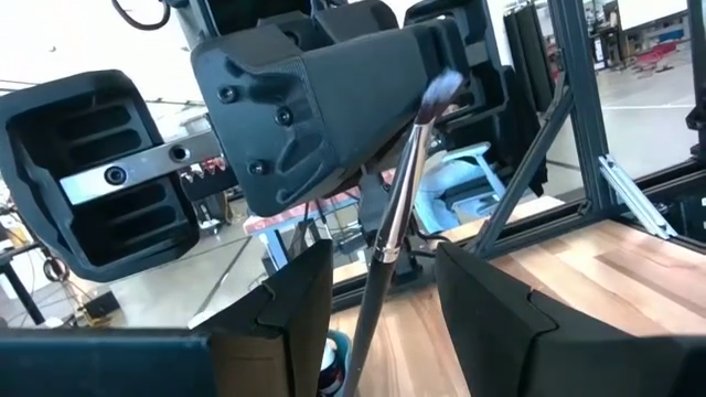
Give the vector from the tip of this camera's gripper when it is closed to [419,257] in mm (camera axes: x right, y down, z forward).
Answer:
(107, 83, 538)

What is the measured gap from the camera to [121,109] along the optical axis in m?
0.12

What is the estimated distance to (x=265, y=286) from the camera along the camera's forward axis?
0.07 metres

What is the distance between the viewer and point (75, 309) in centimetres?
364.8

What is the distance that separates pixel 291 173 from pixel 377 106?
43 millimetres

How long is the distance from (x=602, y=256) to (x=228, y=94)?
1.922 ft

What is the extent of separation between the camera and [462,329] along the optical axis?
8.6cm

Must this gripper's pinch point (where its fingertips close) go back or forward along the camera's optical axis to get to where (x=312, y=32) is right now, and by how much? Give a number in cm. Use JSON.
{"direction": "forward", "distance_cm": 2.1}

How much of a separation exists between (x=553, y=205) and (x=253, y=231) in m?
1.29

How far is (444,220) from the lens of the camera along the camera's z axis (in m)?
2.12

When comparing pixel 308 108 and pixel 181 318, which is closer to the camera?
pixel 308 108

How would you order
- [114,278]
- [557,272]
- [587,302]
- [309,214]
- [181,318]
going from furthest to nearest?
[181,318] > [309,214] > [557,272] > [587,302] > [114,278]

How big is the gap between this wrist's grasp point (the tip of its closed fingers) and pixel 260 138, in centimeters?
5.7

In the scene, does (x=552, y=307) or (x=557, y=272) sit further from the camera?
(x=557, y=272)

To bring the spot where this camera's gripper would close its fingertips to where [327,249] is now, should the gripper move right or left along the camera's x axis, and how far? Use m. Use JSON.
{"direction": "left", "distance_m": 0.018}

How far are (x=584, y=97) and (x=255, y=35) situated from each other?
60.6cm

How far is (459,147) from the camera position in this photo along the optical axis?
209.6 centimetres

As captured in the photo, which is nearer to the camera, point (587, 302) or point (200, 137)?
point (200, 137)

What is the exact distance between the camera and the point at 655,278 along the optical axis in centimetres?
44.2

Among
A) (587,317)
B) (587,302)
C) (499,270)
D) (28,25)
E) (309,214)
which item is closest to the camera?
(587,317)

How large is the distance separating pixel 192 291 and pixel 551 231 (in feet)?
11.86

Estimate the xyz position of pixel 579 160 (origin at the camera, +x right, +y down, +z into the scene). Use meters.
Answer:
(0.379, -0.069, 0.599)

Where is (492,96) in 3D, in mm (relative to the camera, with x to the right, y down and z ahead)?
(67, -51, 172)

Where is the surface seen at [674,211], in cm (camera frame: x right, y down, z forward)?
(54.5, 1.7, 60.3)

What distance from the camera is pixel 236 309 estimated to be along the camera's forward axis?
65mm

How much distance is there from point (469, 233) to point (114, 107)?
0.69 metres

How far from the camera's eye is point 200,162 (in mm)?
125
